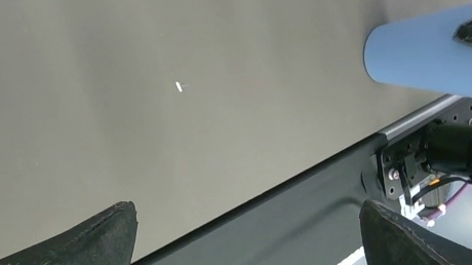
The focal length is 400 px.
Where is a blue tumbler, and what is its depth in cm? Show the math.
Position in the image: (414, 52)
Endpoints: (436, 12), (456, 93)
Size in the image = √((456 - 436)² + (93 - 12)²) = 83 px
Physical size ≈ 7.4 cm
Depth = focal length × physical size / size in the image = 400 × 7.4 / 83 = 35.7 cm
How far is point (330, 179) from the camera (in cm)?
42.3
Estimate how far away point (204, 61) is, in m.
0.32
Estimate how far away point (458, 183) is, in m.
0.57
